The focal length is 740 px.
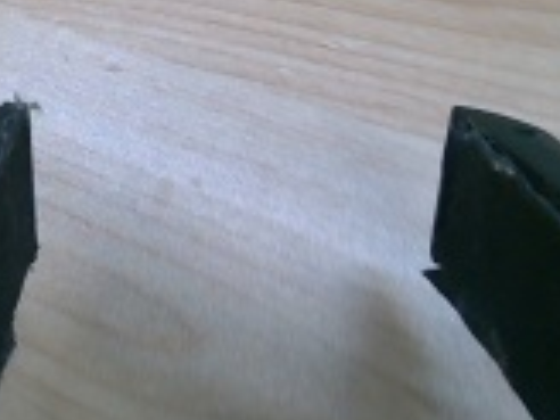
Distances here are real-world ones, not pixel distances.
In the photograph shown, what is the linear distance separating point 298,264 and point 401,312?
0.056 feet

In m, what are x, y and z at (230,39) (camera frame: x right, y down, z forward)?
(-0.010, -0.033, 0.139)

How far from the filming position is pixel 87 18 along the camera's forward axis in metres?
0.138

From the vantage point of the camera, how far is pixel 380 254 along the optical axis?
12.5 centimetres

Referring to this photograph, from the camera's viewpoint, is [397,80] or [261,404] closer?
[261,404]

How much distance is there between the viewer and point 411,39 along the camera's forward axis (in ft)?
0.469

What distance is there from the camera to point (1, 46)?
0.134m

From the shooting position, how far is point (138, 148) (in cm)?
12.8

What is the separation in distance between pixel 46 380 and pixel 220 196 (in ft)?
0.133

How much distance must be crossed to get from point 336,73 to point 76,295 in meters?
0.062

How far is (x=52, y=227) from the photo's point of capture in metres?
0.121

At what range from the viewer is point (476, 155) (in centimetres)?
9.4

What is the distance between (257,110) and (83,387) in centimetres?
5.6

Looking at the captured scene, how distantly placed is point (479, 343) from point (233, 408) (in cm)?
3.6

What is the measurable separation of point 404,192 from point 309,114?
2.2cm

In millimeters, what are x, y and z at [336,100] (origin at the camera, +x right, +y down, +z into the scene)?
(10, -20, 136)

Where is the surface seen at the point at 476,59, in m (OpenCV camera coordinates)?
(0.036, -0.028, 0.143)

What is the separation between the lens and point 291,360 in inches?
4.59

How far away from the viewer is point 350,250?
0.409 feet

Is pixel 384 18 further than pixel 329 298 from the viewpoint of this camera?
Yes

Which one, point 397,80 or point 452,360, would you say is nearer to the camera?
point 452,360
